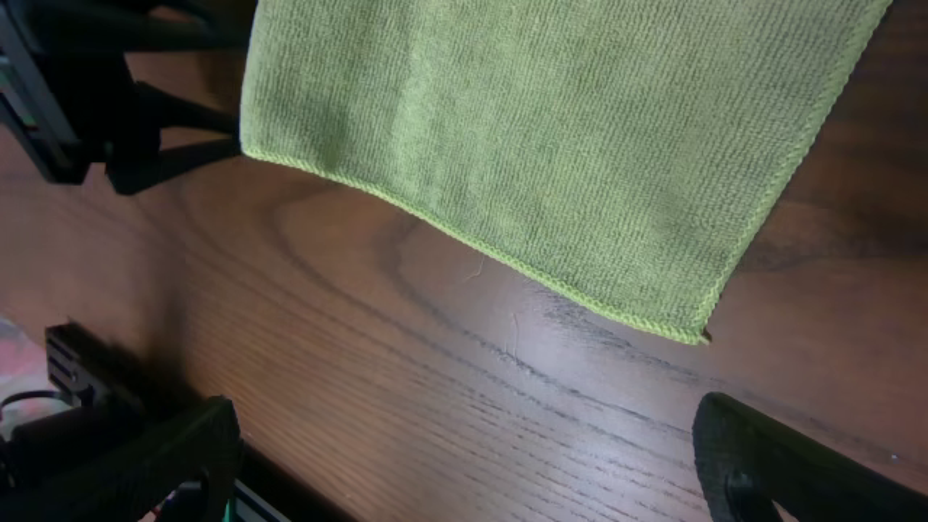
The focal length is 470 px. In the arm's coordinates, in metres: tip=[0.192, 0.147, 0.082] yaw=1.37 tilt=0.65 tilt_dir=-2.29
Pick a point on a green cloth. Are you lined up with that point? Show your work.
Green cloth: pixel (587, 129)
Spot straight below the gripper: (603, 328)
Gap right in the image ≈ -0.008 m
Gap up in the image ≈ 0.072 m
Image right, in the arm's axes = (cos(yaw), sin(yaw)) = (cos(1.37), sin(1.37)) = (0.199, 0.980)
Image up, in the arm's axes = (-sin(yaw), cos(yaw)) = (-0.980, 0.199)
Move = gap right * image right + gap up * image up = -0.008 * (0.199, 0.980) + 0.072 * (-0.980, 0.199) = (-0.072, 0.006) m
New position = tip + move = (0.192, 0.147) + (-0.072, 0.006) = (0.120, 0.153) m
Distance to move = sqrt((-0.072)^2 + 0.006^2) = 0.072 m
Lined up (within 0.02 m)? 0.072 >= 0.02, so no
